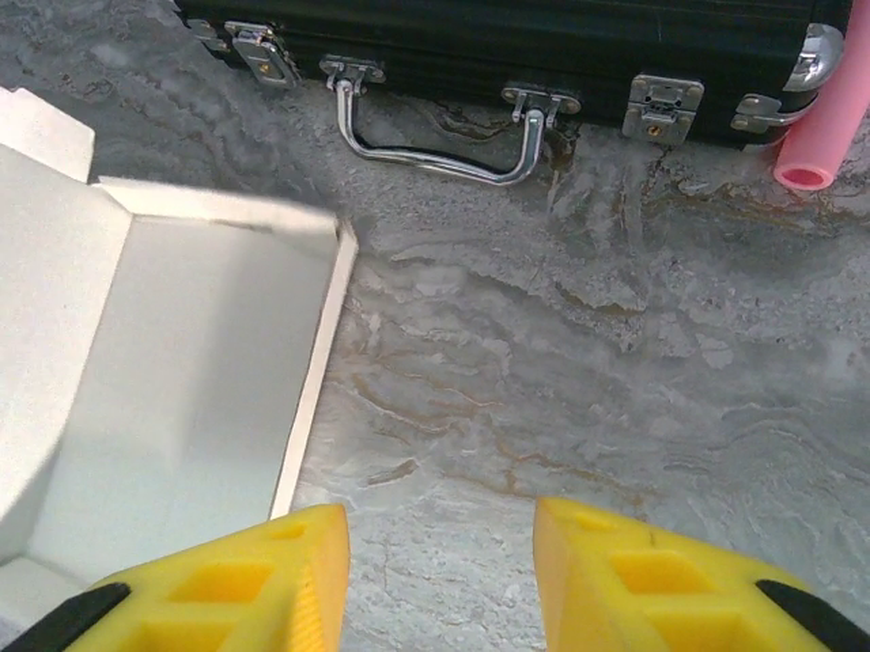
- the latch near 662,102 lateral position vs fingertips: Right by 3.5 inches
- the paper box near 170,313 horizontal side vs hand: Left
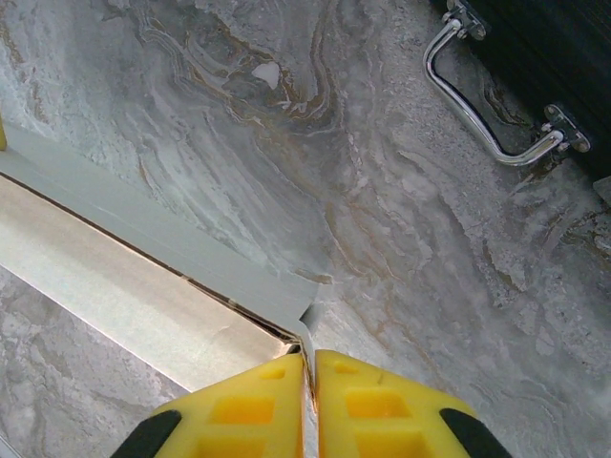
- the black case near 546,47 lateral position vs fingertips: Right by 5.3 inches
